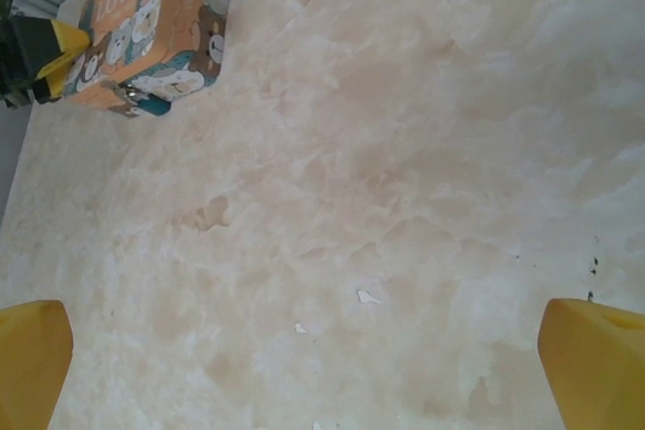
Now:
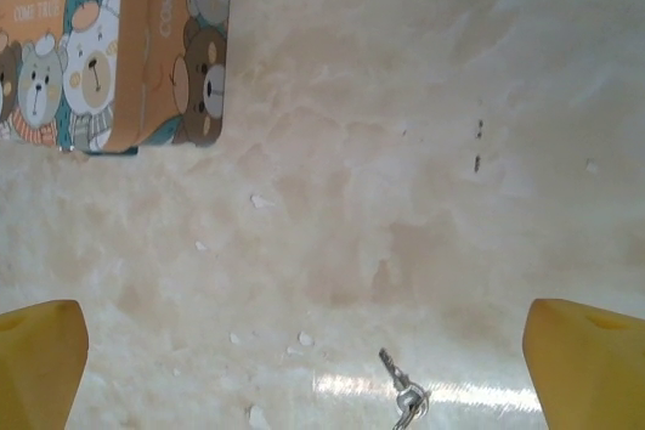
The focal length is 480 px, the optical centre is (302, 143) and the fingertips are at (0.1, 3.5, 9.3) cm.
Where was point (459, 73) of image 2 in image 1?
[578, 209]
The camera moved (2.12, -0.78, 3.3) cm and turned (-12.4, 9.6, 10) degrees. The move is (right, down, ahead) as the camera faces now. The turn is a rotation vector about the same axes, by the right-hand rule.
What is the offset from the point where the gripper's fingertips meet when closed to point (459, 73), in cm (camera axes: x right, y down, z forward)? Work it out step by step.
Match in image 1: (578, 209)
Lens distortion: small, but the shift is too small to rely on once the turn is undone
Depth ≈ 19.7 cm
Right of the camera = (x - centre x) * depth / focal length = (459 - 302) * 19.7 / 480 = 6.4 cm
Down from the camera = (y - centre y) * depth / focal length = (73 - 143) * 19.7 / 480 = -2.9 cm
Offset = (right, down, depth) - fingertips = (6.4, -2.9, 19.7) - (0.1, 3.5, 9.3) = (6.3, -6.4, 10.4) cm
Would closing now pinch that exact spot? no
